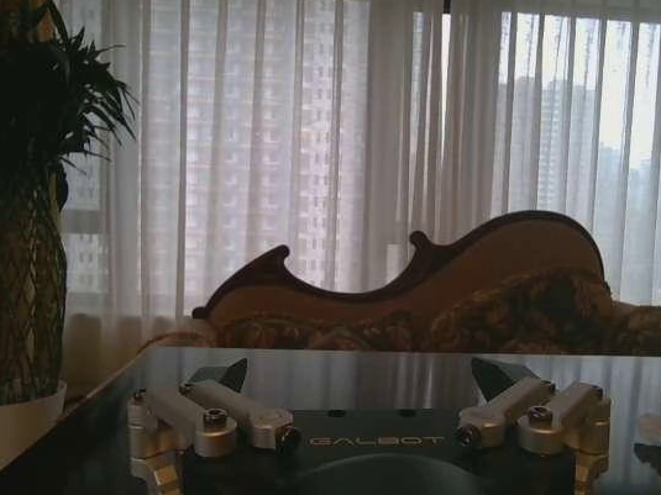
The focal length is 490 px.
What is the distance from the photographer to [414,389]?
53.6 cm

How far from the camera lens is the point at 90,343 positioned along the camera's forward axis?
2503mm

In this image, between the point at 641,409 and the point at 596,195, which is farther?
the point at 596,195

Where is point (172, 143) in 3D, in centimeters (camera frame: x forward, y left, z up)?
(244.9, 78.9, 51.9)

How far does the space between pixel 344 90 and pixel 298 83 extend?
234 mm

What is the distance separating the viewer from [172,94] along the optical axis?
2439 mm

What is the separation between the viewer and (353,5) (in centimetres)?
248.4

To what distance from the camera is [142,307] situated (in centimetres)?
247.5

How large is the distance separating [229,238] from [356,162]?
75.9cm

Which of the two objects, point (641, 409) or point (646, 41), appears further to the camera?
point (646, 41)

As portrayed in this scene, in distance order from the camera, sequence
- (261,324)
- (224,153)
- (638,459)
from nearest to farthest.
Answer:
(638,459), (261,324), (224,153)

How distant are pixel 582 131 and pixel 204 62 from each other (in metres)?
2.023

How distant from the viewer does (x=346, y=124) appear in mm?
2508

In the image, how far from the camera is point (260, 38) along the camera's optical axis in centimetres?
245.1

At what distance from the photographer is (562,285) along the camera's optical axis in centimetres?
173.8

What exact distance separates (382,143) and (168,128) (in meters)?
1.079

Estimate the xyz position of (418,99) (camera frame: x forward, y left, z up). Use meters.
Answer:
(2.544, -0.456, 0.772)

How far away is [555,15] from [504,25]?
285mm

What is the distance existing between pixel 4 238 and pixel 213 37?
4.510 ft

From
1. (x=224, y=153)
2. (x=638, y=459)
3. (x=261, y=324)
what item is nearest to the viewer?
(x=638, y=459)

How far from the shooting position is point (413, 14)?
2.512 metres

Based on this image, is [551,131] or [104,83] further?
[551,131]

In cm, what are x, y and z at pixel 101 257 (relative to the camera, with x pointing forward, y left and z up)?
(248.5, 116.2, -5.0)
